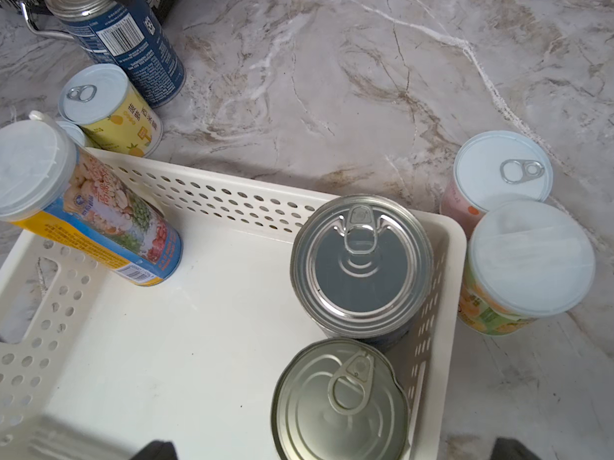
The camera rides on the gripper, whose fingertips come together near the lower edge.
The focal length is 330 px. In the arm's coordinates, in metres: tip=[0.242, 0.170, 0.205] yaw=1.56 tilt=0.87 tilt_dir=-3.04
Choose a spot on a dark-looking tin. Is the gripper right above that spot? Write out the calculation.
Dark-looking tin: pixel (340, 408)
Spot straight below the gripper: (358, 439)
Offset right in the picture ≈ -0.009 m
Offset up in the picture ≈ 0.014 m
Picture right, in the arm's axes = (cos(yaw), sin(yaw)) = (cos(1.56), sin(1.56)) = (0.011, 1.000)
Picture up, in the arm's axes = (-sin(yaw), cos(yaw)) = (-1.000, 0.011)
Move = offset right * picture right + offset up * picture up = -0.009 * (0.011, 1.000) + 0.014 * (-1.000, 0.011) = (-0.014, -0.009) m
Goal = tip + move = (0.242, 0.170) + (-0.014, -0.009) = (0.228, 0.161) m
Distance to move = sqrt((-0.014)^2 + (-0.009)^2) = 0.017 m
Lined up (within 0.02 m)? 0.017 < 0.02, so yes
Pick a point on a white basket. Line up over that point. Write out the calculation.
White basket: pixel (132, 364)
Spot straight below the gripper: (358, 439)
Offset right in the picture ≈ -0.214 m
Offset up in the picture ≈ 0.049 m
Picture right, in the arm's axes = (cos(yaw), sin(yaw)) = (cos(1.56), sin(1.56)) = (0.011, 1.000)
Picture up, in the arm's axes = (-sin(yaw), cos(yaw)) = (-1.000, 0.011)
Move = offset right * picture right + offset up * picture up = -0.214 * (0.011, 1.000) + 0.049 * (-1.000, 0.011) = (-0.051, -0.213) m
Goal = tip + move = (0.242, 0.170) + (-0.051, -0.213) = (0.191, -0.043) m
Distance to move = sqrt((-0.051)^2 + (-0.213)^2) = 0.219 m
Lined up to begin with (within 0.02 m)? 0.219 >= 0.02, so no
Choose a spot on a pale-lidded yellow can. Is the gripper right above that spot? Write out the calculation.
Pale-lidded yellow can: pixel (99, 100)
Spot straight below the gripper: (358, 439)
Offset right in the picture ≈ -0.260 m
Offset up in the picture ≈ 0.283 m
Picture right, in the arm's axes = (cos(yaw), sin(yaw)) = (cos(1.56), sin(1.56)) = (0.011, 1.000)
Picture up, in the arm's axes = (-sin(yaw), cos(yaw)) = (-1.000, 0.011)
Move = offset right * picture right + offset up * picture up = -0.260 * (0.011, 1.000) + 0.283 * (-1.000, 0.011) = (-0.286, -0.257) m
Goal = tip + move = (0.242, 0.170) + (-0.286, -0.257) = (-0.044, -0.087) m
Distance to move = sqrt((-0.286)^2 + (-0.257)^2) = 0.385 m
Lined up (within 0.02 m)? 0.385 >= 0.02, so no
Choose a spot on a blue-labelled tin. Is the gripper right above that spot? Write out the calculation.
Blue-labelled tin: pixel (116, 29)
Spot straight below the gripper: (358, 439)
Offset right in the picture ≈ -0.234 m
Offset up in the picture ≈ 0.335 m
Picture right, in the arm's axes = (cos(yaw), sin(yaw)) = (cos(1.56), sin(1.56)) = (0.011, 1.000)
Picture up, in the arm's axes = (-sin(yaw), cos(yaw)) = (-1.000, 0.011)
Move = offset right * picture right + offset up * picture up = -0.234 * (0.011, 1.000) + 0.335 * (-1.000, 0.011) = (-0.338, -0.230) m
Goal = tip + move = (0.242, 0.170) + (-0.338, -0.230) = (-0.096, -0.060) m
Distance to move = sqrt((-0.338)^2 + (-0.230)^2) = 0.409 m
Lined up (within 0.02 m)? 0.409 >= 0.02, so no
